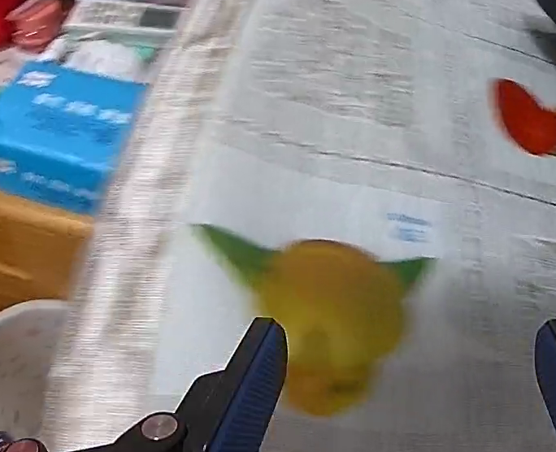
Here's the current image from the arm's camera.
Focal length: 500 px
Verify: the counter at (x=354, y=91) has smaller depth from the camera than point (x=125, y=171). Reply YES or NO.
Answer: NO
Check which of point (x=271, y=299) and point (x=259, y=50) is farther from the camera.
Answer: Point (x=259, y=50)
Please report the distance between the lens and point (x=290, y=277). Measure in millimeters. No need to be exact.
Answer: ~164 millimetres
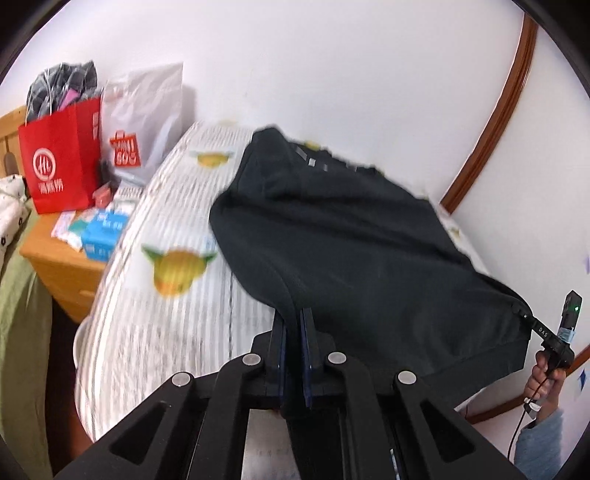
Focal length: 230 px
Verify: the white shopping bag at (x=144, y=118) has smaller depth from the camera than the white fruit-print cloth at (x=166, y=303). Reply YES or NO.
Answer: NO
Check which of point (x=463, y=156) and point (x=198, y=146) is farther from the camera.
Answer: Point (x=463, y=156)
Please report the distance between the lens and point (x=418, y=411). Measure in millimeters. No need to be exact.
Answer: ~47 millimetres
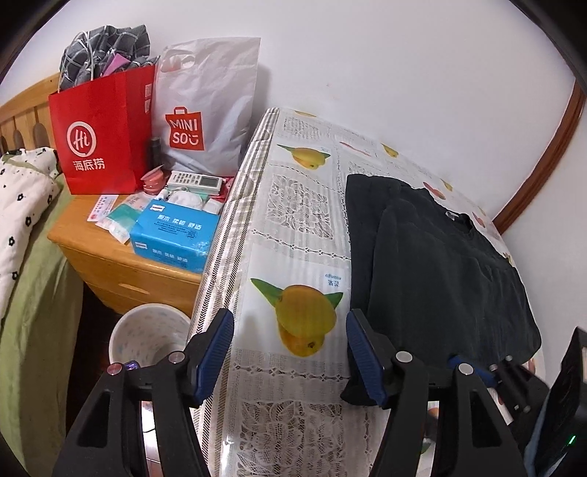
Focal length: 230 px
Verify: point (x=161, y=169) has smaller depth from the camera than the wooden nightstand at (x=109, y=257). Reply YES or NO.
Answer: NO
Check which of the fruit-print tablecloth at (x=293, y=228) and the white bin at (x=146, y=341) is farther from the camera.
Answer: The white bin
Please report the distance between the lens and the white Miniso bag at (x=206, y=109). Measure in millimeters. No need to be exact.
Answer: ~345 millimetres
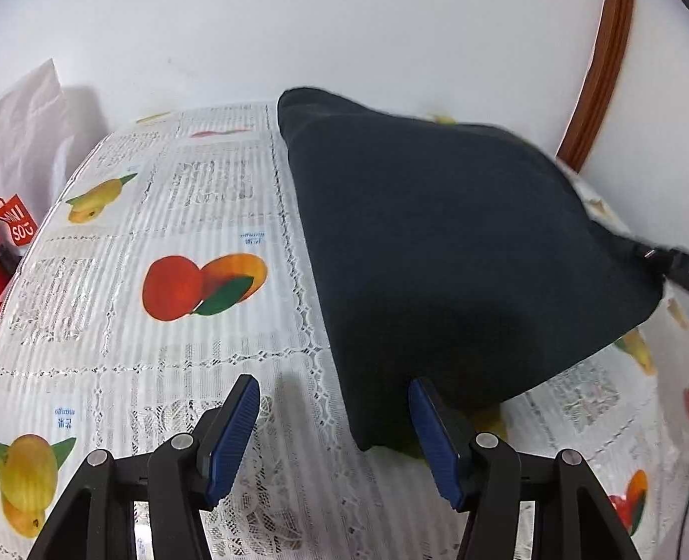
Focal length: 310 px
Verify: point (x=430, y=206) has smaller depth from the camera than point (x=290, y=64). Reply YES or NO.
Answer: YES
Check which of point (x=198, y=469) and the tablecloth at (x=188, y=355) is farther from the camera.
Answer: The tablecloth at (x=188, y=355)
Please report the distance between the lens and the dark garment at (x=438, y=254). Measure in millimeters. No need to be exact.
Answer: ~145 millimetres
